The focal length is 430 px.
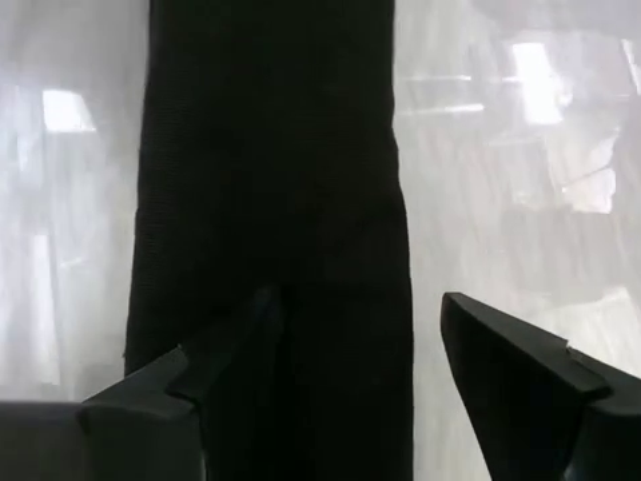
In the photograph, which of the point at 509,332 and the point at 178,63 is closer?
the point at 509,332

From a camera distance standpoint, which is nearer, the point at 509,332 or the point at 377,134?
the point at 509,332

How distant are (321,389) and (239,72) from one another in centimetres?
8.4

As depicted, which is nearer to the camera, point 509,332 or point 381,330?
point 509,332

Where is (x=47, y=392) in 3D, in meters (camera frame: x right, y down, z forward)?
(-0.060, 0.033, 0.094)

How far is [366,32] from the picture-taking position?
12.8 centimetres

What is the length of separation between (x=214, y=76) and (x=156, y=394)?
8.4cm

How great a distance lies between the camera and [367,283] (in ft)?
0.368

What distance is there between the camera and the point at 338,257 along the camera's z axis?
4.39 inches

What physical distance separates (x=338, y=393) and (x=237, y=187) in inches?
2.24

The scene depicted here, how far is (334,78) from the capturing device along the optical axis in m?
0.122

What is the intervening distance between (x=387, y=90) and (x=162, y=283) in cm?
8.2

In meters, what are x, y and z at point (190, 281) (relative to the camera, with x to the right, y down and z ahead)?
(-0.031, 0.010, 0.102)

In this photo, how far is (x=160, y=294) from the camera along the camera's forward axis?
0.100 metres

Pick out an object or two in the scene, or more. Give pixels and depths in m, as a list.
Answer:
- black cloth (270,201): 0.110 m

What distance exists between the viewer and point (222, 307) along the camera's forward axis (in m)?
0.103

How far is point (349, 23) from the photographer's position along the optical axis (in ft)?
0.416

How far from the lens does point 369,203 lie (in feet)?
0.384
